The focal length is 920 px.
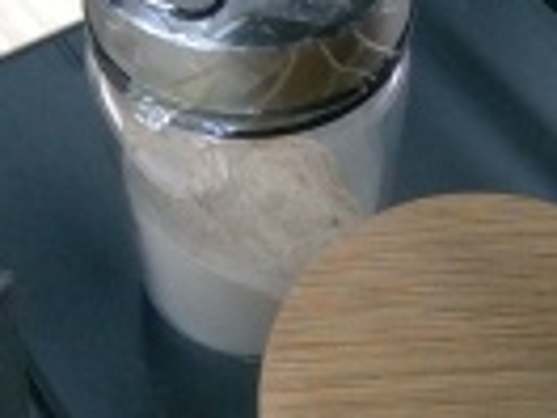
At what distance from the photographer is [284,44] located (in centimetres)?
18.2

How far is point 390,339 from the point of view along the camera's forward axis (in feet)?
0.55

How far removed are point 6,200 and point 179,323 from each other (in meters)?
0.07

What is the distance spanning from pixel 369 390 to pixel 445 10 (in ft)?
0.70

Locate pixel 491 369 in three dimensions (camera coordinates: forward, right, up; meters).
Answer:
(0.163, 0.039, -0.029)

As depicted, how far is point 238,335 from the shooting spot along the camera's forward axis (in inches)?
10.30

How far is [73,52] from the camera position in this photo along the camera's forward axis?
33.4 cm

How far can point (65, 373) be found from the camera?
267 mm

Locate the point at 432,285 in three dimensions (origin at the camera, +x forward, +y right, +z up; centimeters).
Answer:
(17.3, 2.9, -1.5)

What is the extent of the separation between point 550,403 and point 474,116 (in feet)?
0.56

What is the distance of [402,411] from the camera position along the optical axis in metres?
0.16

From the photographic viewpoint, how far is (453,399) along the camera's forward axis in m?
0.16

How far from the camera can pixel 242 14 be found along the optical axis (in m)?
0.19

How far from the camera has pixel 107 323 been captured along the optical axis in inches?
10.84

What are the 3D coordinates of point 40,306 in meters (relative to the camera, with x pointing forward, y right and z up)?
(0.278, -0.071, -0.029)
